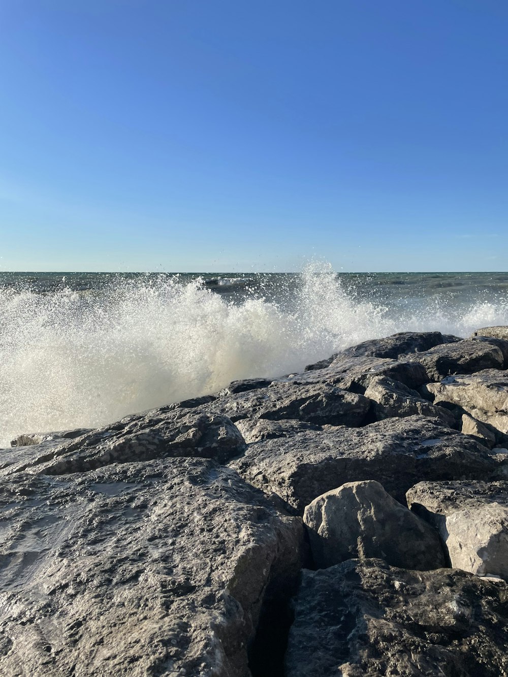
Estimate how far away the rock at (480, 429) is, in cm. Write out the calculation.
Endpoints: (461, 421), (495, 441)
Actual span ~ 29.5 cm
Apparent span = sqrt((495 - 461)**2 + (441 - 421)**2) = 39 px
Focal length ~ 480 px
Depth = focal length * actual span / apparent span = 480 * 29.5 / 39 = 363.1 cm
